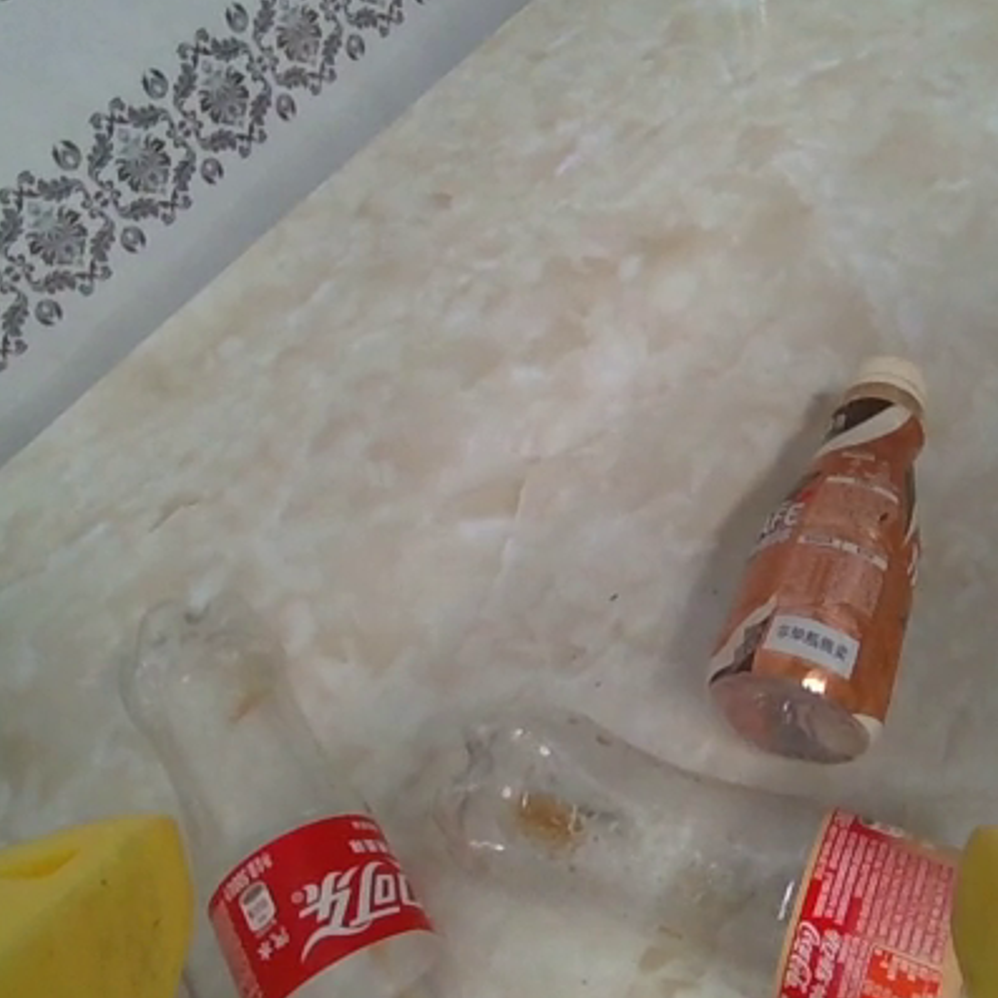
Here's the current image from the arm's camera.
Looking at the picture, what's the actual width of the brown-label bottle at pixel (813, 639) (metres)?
0.05 m

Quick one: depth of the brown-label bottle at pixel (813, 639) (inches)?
12 in

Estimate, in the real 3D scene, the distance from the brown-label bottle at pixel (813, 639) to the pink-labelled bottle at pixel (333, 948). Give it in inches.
7 in

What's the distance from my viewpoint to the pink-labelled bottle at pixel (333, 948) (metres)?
0.29 m

